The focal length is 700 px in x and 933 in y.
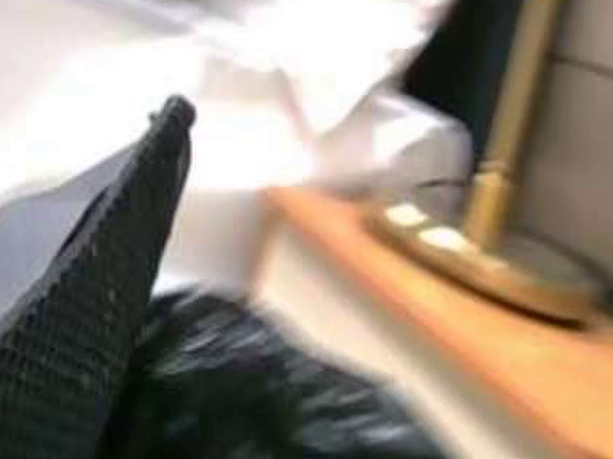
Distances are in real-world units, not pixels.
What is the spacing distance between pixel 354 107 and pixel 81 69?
0.248 meters

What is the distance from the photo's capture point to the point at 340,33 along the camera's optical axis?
0.715 m

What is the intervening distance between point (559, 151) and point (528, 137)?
0.046 metres

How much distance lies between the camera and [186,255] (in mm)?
636

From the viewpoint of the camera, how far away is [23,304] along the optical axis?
8.4 cm

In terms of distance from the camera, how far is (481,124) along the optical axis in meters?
0.809

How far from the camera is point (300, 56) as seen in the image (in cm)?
69.2

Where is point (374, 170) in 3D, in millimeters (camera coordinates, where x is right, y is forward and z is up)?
(71, 710, 45)

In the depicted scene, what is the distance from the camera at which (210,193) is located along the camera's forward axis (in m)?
0.634

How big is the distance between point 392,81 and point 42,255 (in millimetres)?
668

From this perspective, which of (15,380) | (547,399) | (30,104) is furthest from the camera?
(30,104)

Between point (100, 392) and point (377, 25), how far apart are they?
2.169 feet

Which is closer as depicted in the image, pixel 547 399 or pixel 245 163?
pixel 547 399

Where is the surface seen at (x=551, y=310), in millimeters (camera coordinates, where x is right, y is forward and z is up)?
(189, 521, -47)

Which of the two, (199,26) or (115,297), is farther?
(199,26)

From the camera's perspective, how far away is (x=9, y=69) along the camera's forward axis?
555 mm

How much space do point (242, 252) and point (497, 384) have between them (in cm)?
31.7

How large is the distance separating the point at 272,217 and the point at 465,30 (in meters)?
0.334

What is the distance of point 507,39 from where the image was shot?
79.5cm

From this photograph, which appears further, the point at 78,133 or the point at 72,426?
the point at 78,133

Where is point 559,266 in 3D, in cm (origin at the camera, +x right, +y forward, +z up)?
(22.1, 59.0, -2.6)

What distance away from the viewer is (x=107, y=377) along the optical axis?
10.3 cm

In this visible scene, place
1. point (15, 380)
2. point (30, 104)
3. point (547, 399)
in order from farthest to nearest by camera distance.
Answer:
point (30, 104), point (547, 399), point (15, 380)
